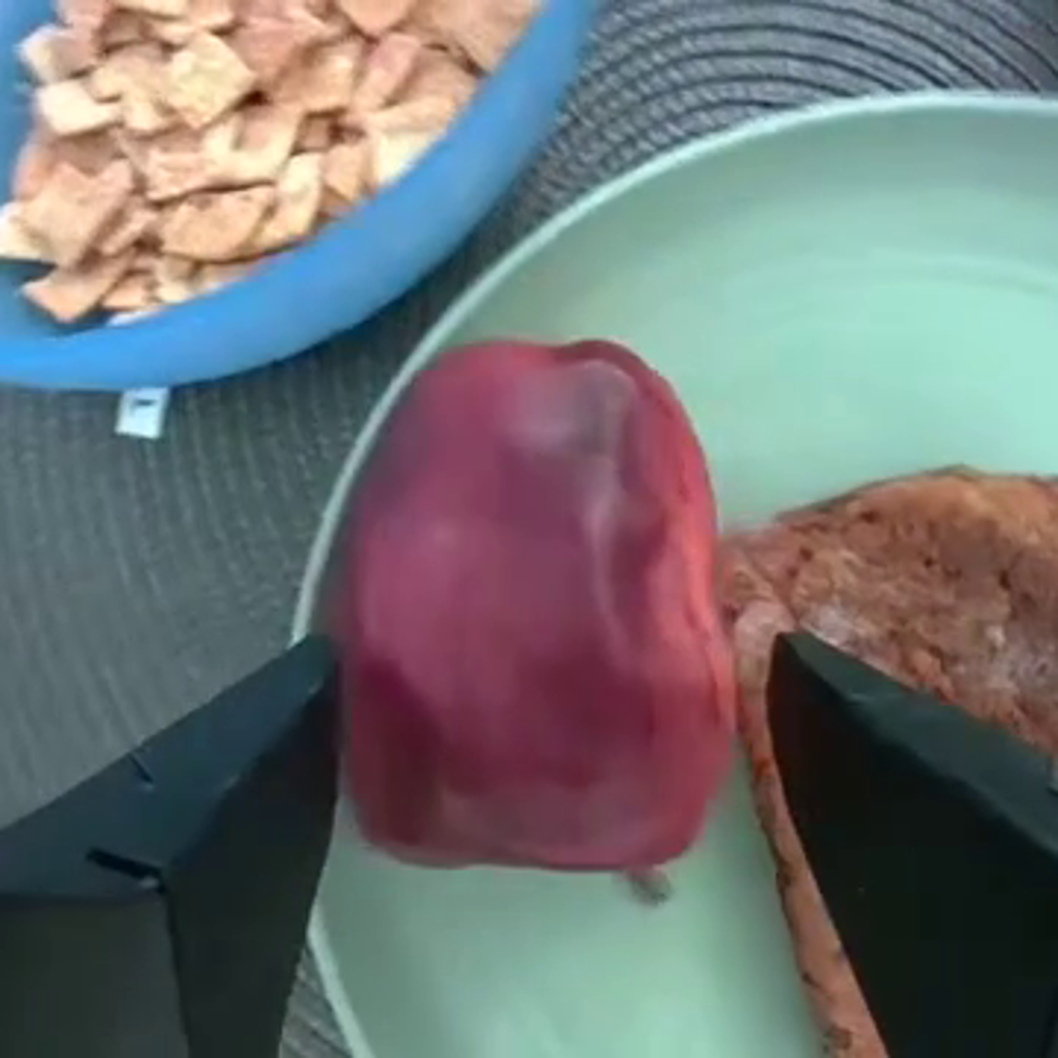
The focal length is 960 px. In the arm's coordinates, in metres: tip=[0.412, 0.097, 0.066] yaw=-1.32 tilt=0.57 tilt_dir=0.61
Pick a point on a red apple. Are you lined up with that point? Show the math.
Red apple: pixel (524, 636)
Spot straight below the gripper: (586, 696)
Gap right in the image ≈ -0.007 m
Gap up in the image ≈ 0.007 m
Image right, in the arm's axes = (cos(yaw), sin(yaw)) = (cos(-1.32), sin(-1.32)) = (0.248, -0.969)
Image up, in the arm's axes = (-sin(yaw), cos(yaw)) = (0.969, 0.248)
Move = gap right · image right + gap up · image up = -0.007 · (0.248, -0.969) + 0.007 · (0.969, 0.248) = (0.005, 0.009) m
Target = tip + move = (0.412, 0.097) + (0.005, 0.009) = (0.417, 0.106) m
Length of the move = √(0.005² + 0.009²) = 0.010 m
Lined up (within 0.02 m)? 0.010 < 0.02, so yes
